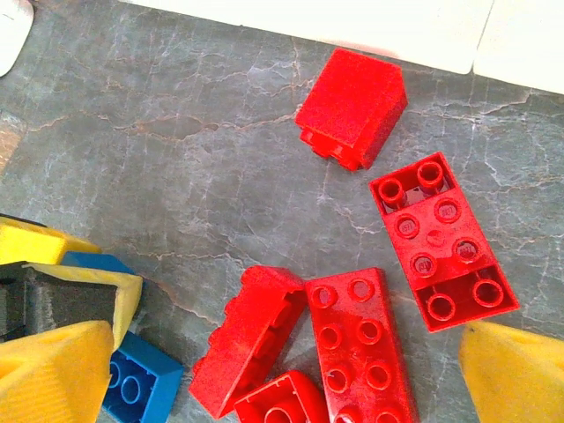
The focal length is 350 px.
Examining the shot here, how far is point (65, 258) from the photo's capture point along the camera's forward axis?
206 millimetres

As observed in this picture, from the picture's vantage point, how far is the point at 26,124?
0.308 meters

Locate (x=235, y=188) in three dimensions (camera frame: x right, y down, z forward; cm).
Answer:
(-2.9, -1.2, 19.8)

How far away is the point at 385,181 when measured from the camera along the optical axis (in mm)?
140

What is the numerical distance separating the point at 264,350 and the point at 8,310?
0.333ft

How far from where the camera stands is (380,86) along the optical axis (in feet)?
0.459

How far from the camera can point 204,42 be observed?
0.233 m

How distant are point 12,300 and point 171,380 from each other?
84mm

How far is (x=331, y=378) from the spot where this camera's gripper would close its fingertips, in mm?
55

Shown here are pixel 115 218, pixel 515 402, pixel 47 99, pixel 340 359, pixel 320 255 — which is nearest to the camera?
pixel 515 402

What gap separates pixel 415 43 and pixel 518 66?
1.48 inches

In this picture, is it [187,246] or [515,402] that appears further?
[187,246]

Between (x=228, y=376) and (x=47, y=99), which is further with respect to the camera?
(x=47, y=99)

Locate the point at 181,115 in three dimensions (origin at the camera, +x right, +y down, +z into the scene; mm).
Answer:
(-69, -62, 228)

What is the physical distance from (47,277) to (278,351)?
0.348 ft

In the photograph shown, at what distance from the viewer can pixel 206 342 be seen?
18.7cm

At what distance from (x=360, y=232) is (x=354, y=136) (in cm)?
4.7

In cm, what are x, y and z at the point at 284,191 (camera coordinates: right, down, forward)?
(-0.1, -0.9, 18.5)

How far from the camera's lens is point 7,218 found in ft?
0.651

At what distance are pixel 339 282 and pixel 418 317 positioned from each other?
0.124 ft

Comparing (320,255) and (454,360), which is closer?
(454,360)

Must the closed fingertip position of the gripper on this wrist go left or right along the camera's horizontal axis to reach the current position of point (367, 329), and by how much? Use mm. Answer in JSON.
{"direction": "right", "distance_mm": 31}

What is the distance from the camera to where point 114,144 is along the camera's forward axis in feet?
0.824

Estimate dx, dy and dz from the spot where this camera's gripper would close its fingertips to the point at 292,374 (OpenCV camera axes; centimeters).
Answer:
(0.2, 3.3, 4.7)

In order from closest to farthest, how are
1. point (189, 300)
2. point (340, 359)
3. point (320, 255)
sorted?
point (340, 359) → point (320, 255) → point (189, 300)

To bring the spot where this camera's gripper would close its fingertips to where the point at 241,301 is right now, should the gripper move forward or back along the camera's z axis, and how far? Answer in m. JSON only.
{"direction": "forward", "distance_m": 0.054}

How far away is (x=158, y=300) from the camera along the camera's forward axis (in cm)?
20.6
